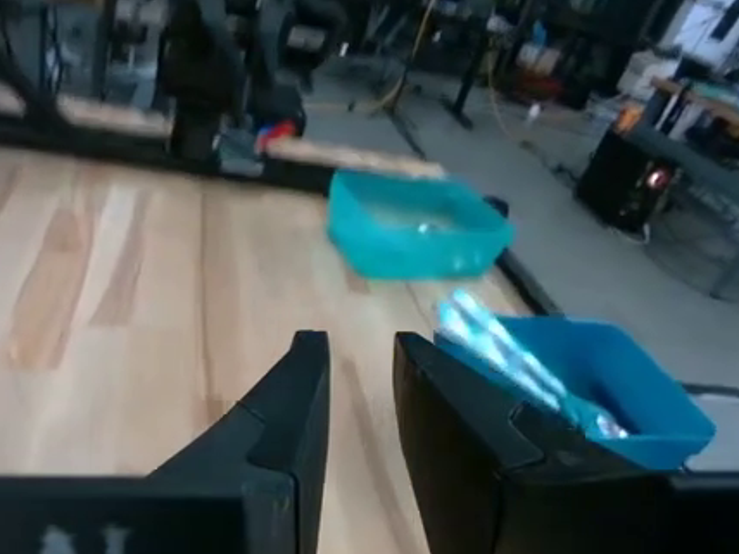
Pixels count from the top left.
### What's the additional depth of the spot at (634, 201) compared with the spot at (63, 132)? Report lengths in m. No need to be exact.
2.9 meters

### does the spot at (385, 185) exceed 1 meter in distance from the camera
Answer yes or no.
No

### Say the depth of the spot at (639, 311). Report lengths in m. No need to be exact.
2.7 meters

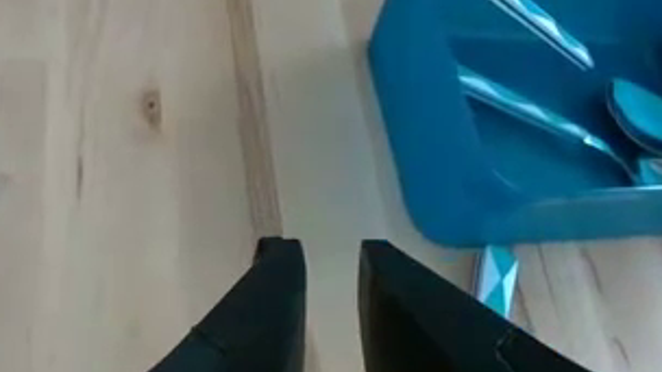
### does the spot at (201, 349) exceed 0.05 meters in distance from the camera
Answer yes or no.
Yes

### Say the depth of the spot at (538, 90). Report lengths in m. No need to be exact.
0.4 meters

